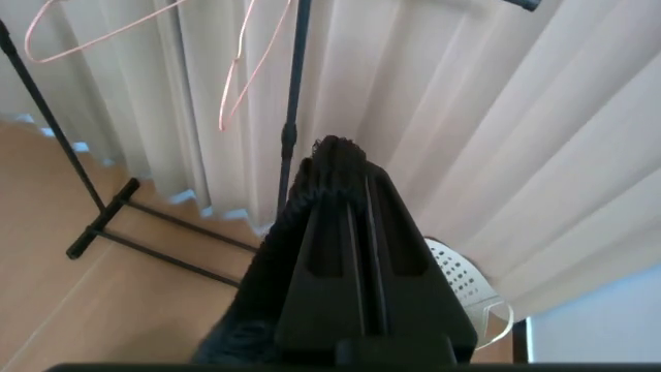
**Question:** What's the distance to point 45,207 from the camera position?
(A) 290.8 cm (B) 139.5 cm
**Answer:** (B)

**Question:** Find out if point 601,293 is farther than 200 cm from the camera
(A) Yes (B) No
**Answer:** (B)

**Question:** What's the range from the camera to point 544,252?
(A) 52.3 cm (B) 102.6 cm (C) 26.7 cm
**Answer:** (B)

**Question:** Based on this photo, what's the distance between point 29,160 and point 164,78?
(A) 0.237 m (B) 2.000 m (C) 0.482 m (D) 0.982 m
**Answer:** (D)

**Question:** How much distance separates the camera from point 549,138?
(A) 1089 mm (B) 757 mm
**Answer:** (B)

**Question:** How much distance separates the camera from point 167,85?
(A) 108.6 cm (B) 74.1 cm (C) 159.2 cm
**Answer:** (A)

